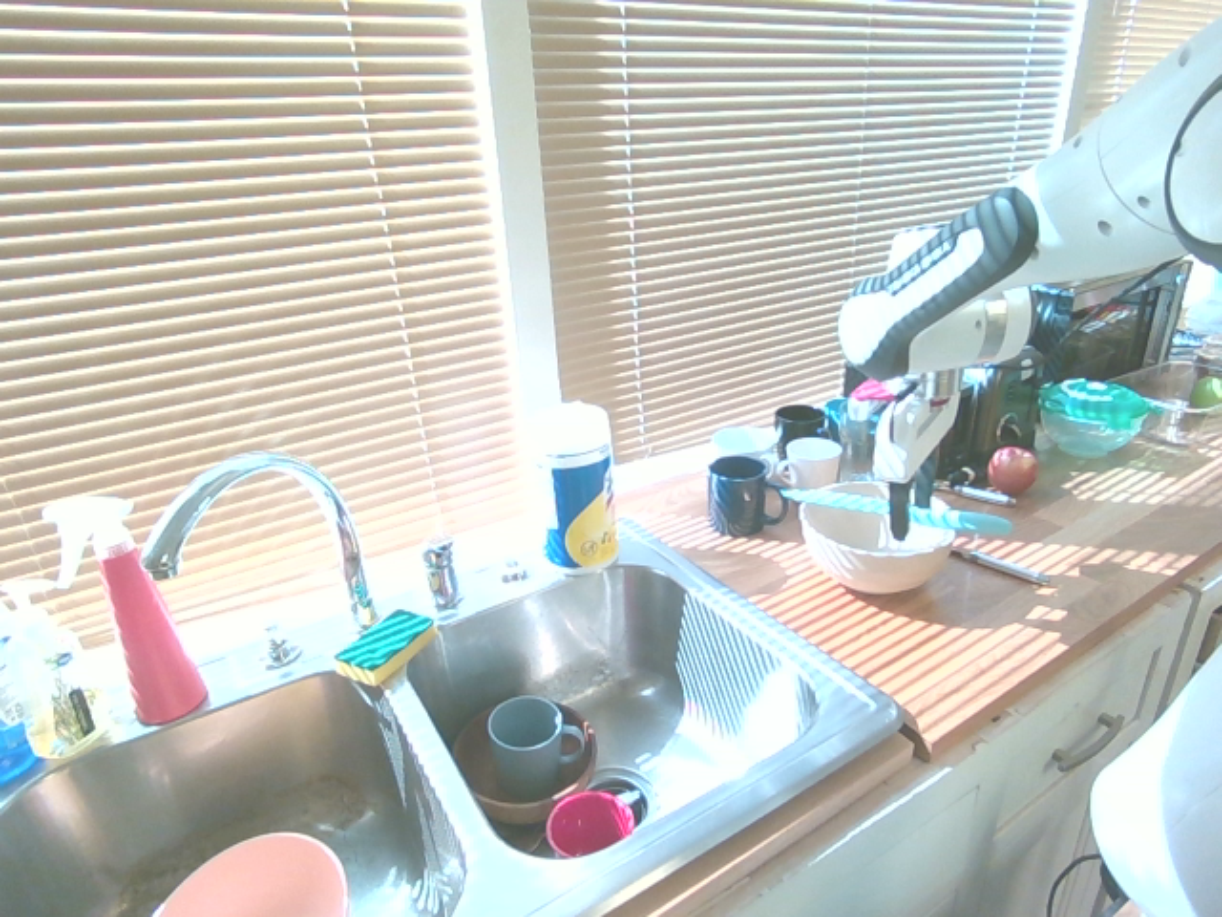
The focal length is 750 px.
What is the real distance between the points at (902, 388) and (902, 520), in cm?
15.9
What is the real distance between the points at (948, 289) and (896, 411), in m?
0.217
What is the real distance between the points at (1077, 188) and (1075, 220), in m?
0.020
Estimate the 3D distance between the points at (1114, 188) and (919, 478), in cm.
50.4
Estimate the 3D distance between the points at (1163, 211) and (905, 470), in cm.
37.6
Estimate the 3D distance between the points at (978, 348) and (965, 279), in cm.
15.0
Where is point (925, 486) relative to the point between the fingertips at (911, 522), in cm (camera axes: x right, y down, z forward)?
2.2, -4.4, 1.4
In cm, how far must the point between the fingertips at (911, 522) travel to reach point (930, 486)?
5.3
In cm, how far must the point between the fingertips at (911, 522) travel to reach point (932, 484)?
5.5
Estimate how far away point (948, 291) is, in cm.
57.7
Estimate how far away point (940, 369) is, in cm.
70.4
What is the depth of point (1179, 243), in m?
0.466
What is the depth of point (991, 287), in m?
0.556
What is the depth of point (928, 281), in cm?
59.6
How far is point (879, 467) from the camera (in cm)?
79.7
